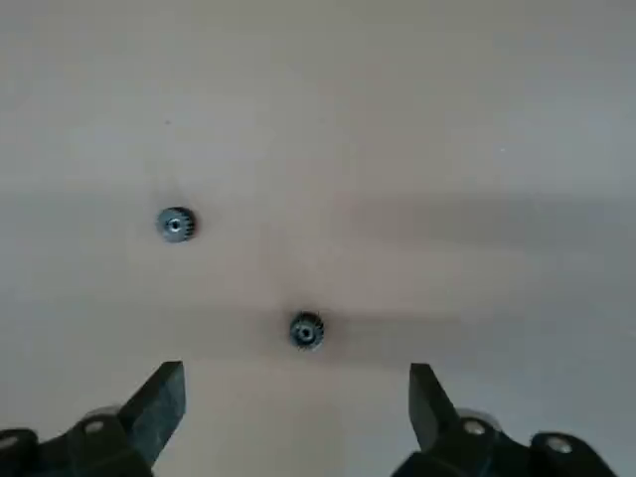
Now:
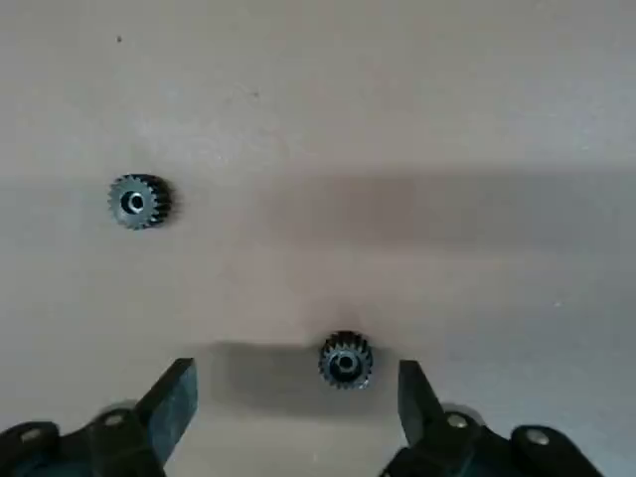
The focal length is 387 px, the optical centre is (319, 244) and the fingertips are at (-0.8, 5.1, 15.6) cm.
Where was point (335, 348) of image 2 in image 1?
[299, 324]
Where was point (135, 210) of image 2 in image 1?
[174, 230]
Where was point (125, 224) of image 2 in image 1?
[167, 238]
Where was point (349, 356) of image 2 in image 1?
[307, 328]
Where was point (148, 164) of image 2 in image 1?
[183, 200]
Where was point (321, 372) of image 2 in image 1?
[288, 338]
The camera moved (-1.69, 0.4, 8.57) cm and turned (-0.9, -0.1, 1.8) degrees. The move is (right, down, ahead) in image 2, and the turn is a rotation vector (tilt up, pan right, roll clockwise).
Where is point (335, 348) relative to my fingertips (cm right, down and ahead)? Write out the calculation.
Same point in image 1: (299, 324)
Lens distortion: small
Without the rotation = (299, 324) rotated by (0.9, 0.1, -1.8) degrees = (302, 318)
Disparity in x = 302 - 335 = -33 px
Pixels from centre = 302 - 319 = -17 px
Depth = (focal length * move right - pixels from centre * move ahead) / disparity = (387 * (-1.69) - (-17) * 8.57) / (-33) = (-654.03 - (-145.69)) / (-33) = -508.34 / (-33) = 15.4 cm
Right of the camera = (x - centre x) * depth / focal length = (335 - 319) * 15.4 / 387 = 0.6 cm
Down from the camera = (y - centre y) * depth / focal length = (348 - 244) * 15.4 / 387 = 4.1 cm
From the fingertips = (right, down, depth) - fingertips = (0.6, 4.1, 15.4) - (-0.8, 5.1, 15.6) = (1.4, -1.0, -0.2) cm
Between the fingers? yes
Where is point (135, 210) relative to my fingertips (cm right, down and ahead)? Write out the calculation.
Same point in image 1: (174, 230)
Lens distortion: small
Without the rotation = (174, 230) rotated by (0.9, 0.1, -1.8) degrees = (174, 228)
Disparity in x = 174 - 135 = 39 px
Pixels from centre = 174 - 319 = -145 px
Depth = (focal length * move right - pixels from centre * move ahead) / disparity = (387 * (-1.69) - (-145) * 8.57) / 39 = (-654.03 - (-1242.65)) / 39 = 588.62 / 39 = 15.1 cm
Right of the camera = (x - centre x) * depth / focal length = (135 - 319) * 15.1 / 387 = -7.2 cm
Down from the camera = (y - centre y) * depth / focal length = (210 - 244) * 15.1 / 387 = -1.3 cm
From the fingertips = (right, down, depth) - fingertips = (-7.2, -1.3, 15.1) - (-0.8, 5.1, 15.6) = (-6.4, -6.4, -0.5) cm
Between the fingers? no
